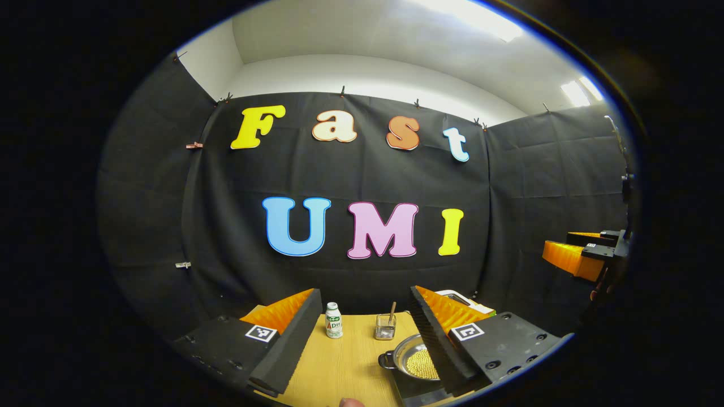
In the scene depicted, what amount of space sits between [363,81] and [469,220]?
4.097 feet

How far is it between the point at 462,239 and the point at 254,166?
1.198 m

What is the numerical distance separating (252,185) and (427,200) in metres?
0.893

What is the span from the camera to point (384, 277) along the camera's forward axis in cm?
83.1

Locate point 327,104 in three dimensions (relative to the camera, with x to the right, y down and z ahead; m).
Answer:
(-0.192, -0.663, 0.866)

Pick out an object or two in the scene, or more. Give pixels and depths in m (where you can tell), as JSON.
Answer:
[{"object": "stick", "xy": [392, 310], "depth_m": 0.568}, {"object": "small white bottle", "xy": [334, 320], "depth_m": 0.513}, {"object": "pot", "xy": [416, 356]}, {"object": "wooden table", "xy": [350, 362]}, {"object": "black handle", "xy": [385, 360]}]

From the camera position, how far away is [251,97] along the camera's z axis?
793 millimetres

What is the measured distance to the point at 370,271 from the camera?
827 mm

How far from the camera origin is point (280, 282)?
0.756 m

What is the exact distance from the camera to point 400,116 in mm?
941

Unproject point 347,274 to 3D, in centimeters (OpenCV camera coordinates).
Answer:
(-6.9, 36.5, 81.2)

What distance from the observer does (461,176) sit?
0.936 meters

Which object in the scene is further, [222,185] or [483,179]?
[483,179]

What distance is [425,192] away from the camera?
896 millimetres

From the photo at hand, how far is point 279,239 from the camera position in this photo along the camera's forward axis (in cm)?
77.5

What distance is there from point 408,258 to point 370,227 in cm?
26.4

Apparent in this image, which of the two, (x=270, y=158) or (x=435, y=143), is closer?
(x=270, y=158)

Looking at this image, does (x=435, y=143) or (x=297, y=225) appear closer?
(x=297, y=225)
